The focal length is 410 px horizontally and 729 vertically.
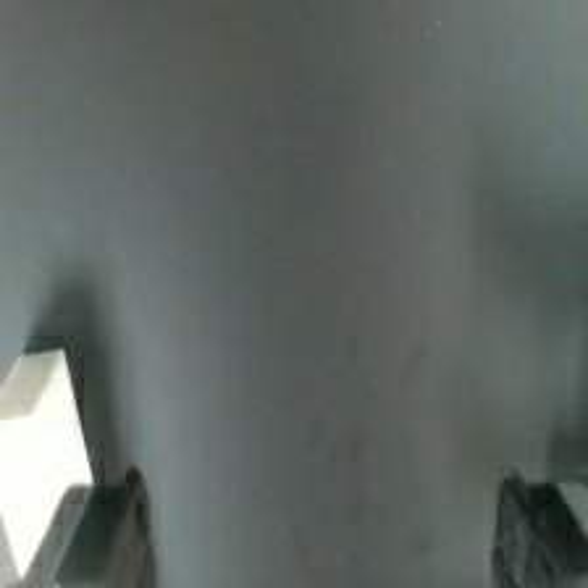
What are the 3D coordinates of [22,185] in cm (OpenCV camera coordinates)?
(-11.3, -2.4, 17.0)

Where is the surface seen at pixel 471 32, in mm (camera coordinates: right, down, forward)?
(65, -55, 157)

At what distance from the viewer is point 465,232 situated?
17.6 cm

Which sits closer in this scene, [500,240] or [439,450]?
[500,240]

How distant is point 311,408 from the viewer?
197mm

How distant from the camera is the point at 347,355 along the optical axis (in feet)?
0.624

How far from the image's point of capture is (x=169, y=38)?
0.515 feet

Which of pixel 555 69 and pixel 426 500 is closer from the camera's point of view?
pixel 555 69

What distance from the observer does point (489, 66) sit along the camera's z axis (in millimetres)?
160

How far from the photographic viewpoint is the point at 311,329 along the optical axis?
0.614ft

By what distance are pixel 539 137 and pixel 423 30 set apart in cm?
5.4

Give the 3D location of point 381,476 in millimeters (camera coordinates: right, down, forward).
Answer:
(42, 53, 207)

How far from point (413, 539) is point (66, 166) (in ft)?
0.625

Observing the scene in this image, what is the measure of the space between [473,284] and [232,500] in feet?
0.423

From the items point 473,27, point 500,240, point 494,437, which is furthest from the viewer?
point 494,437

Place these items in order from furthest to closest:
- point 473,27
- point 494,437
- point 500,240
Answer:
point 494,437
point 500,240
point 473,27

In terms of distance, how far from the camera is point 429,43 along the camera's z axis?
158mm

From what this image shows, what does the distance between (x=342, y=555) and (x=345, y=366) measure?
0.065 m

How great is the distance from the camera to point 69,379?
18.9cm

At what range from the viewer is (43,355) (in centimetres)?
18.4

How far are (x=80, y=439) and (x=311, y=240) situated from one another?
0.119m

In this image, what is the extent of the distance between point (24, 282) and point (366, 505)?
0.554ft
